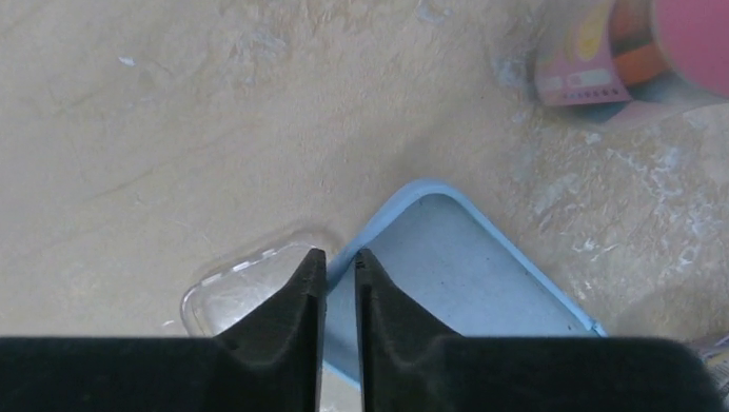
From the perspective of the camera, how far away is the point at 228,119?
204mm

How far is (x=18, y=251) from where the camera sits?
21.7 centimetres

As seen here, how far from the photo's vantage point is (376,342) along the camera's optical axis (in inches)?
3.07

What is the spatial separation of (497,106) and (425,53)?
0.04 m

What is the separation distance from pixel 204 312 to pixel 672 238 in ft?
0.69

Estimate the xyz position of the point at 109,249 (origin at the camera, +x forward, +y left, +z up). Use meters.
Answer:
(0.213, 0.123, -0.021)

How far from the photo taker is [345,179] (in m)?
0.20

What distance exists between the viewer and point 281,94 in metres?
0.20

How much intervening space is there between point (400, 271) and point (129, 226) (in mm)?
129

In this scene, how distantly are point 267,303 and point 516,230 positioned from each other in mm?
135

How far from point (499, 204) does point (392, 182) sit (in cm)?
4.7

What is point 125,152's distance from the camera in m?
0.21

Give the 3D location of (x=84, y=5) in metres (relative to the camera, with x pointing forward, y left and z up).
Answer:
(0.203, 0.128, 0.091)

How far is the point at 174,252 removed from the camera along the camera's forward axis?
0.21 meters

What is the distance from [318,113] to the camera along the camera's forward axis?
7.91 inches

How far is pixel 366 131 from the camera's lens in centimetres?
20.0

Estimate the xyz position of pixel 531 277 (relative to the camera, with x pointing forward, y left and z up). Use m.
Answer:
(0.200, -0.072, -0.031)

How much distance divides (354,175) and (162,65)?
0.10m
